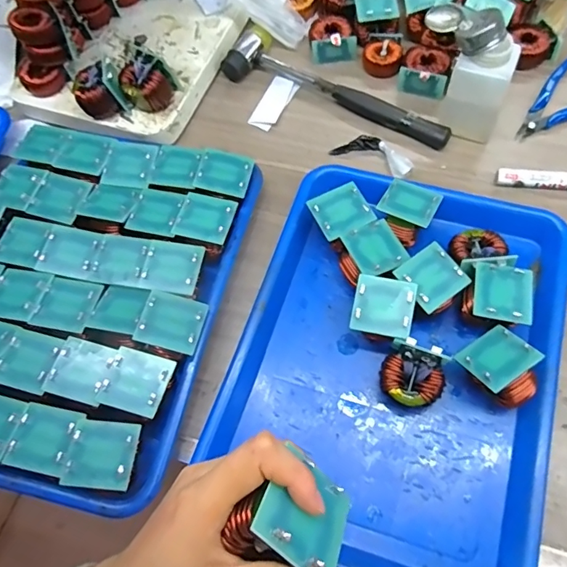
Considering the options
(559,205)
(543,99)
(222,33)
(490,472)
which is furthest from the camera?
(222,33)

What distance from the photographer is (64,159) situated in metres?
0.472

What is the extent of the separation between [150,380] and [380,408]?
7.14 inches

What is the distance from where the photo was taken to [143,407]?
34.9 cm

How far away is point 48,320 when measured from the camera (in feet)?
1.295

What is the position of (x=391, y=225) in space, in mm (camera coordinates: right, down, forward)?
(97, -52, 412)

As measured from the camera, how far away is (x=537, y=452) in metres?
0.318

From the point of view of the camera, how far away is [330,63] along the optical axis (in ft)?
1.830

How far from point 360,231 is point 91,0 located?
424mm

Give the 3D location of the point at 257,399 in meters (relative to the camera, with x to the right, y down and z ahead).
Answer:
(-0.021, 0.096, 0.384)

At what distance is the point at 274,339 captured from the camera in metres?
0.403

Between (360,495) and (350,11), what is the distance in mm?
515

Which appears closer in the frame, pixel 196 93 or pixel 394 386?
pixel 394 386

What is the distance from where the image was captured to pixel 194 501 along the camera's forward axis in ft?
0.647

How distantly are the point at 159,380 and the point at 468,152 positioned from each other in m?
0.381

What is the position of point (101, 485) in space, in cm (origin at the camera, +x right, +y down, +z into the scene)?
(-12.5, 14.0, 32.6)

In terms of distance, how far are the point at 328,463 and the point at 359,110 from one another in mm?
371

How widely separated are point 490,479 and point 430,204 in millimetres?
228

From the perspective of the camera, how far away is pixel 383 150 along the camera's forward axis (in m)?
0.485

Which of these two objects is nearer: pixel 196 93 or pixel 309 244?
pixel 309 244

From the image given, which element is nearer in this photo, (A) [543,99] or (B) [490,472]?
(B) [490,472]

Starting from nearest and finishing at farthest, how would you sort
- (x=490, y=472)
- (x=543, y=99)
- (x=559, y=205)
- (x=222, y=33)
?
(x=490, y=472) → (x=559, y=205) → (x=543, y=99) → (x=222, y=33)

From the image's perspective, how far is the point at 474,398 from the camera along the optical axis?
0.364 metres
